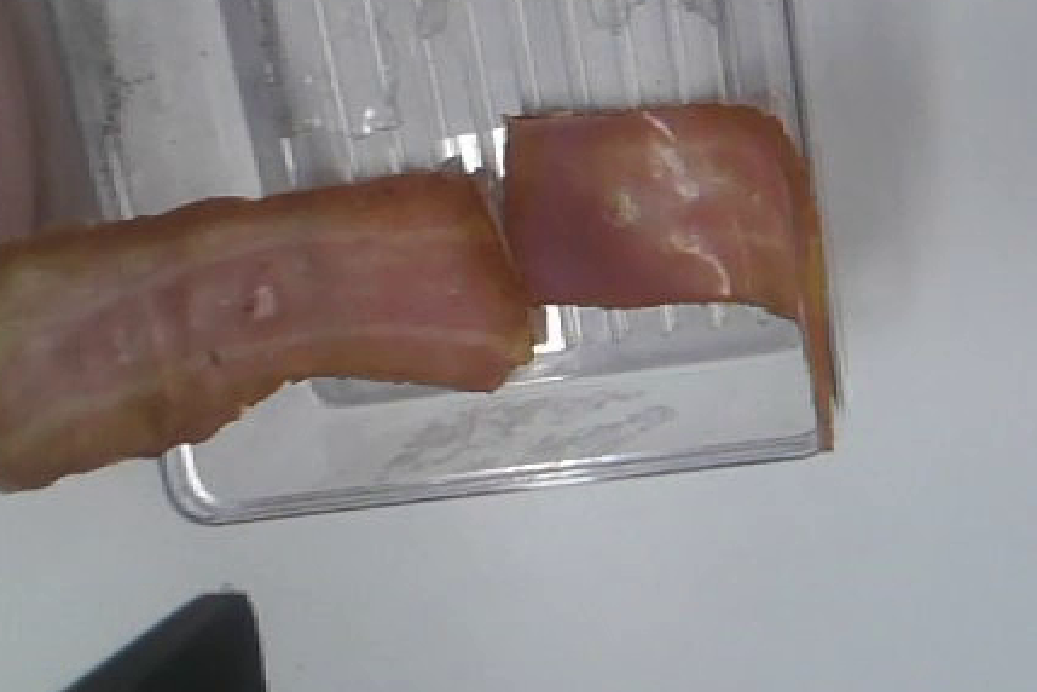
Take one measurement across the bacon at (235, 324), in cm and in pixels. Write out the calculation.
Actual size ≈ 4.2 cm
Edge pixels: (209, 202), (252, 403)
Size in the image = √((252 − 209)² + (403 − 202)²) = 206 px
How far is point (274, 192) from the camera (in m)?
0.27
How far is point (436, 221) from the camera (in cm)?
26.2
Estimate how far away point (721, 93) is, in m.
0.26
